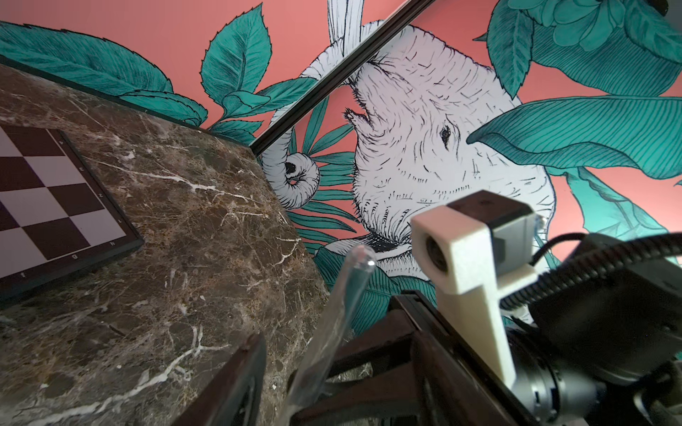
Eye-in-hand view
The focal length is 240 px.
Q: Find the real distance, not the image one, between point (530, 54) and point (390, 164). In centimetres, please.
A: 39.2 cm
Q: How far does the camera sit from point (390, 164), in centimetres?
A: 68.5 cm
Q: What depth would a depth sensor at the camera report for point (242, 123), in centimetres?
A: 67.8 cm
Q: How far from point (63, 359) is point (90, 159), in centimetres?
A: 21.9 cm
